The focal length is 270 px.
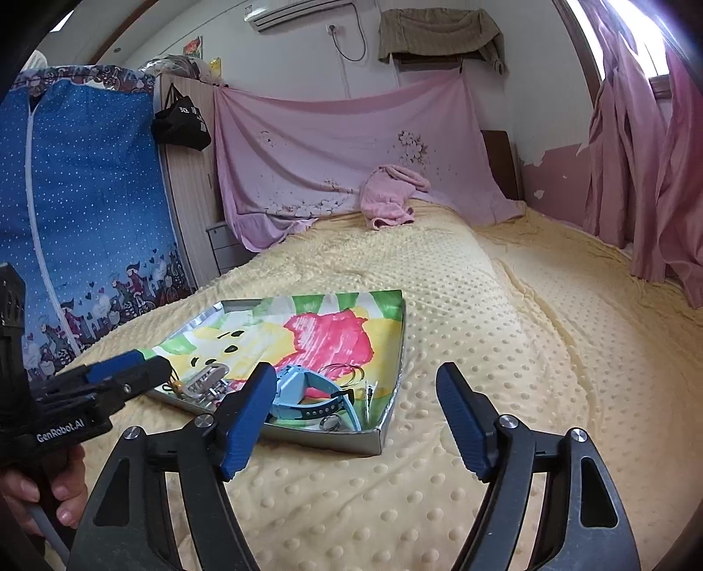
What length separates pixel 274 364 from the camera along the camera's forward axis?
33.0cm

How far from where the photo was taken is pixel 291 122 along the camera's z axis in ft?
4.751

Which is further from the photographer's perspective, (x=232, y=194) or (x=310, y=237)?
(x=232, y=194)

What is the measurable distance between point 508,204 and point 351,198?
0.840m

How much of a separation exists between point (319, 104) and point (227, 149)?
662 millimetres

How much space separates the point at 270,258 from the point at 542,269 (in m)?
0.830

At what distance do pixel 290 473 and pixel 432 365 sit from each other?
18.8 centimetres

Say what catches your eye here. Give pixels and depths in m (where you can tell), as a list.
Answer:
- blue watch (303, 390): 0.249 m
- blue fabric wardrobe (79, 211)

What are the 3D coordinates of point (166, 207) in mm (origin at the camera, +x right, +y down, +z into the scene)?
(-951, -454, 1085)

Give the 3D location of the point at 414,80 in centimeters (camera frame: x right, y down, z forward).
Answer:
(39.4, -140.0, 130.0)

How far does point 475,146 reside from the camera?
1.333m

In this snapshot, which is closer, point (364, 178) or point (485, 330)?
point (485, 330)

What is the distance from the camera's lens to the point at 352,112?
4.651 ft

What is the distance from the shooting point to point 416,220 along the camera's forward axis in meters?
1.032

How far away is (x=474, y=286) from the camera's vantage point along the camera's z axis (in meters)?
0.462

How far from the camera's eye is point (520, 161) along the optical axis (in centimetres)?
131.7

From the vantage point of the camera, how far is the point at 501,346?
287mm
